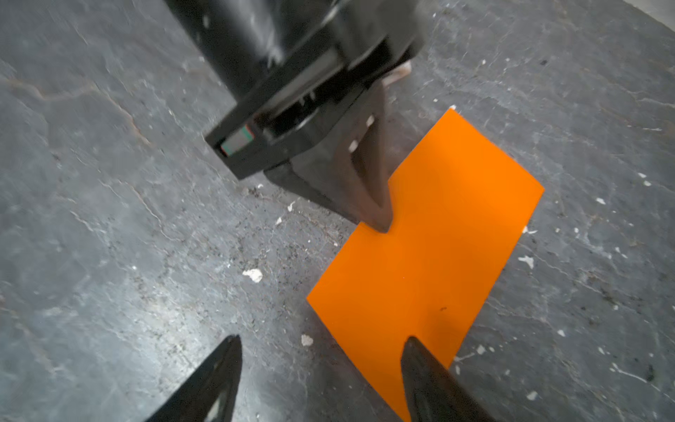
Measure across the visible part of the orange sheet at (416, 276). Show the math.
Physical size ≈ 19.8 cm
Opposite edges: (355, 364), (503, 152)
Size in pixels = sqrt((503 - 355)^2 + (364 - 152)^2) = 259 px
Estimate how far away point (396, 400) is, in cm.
14.2
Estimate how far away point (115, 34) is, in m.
0.220
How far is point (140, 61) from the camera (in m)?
0.212
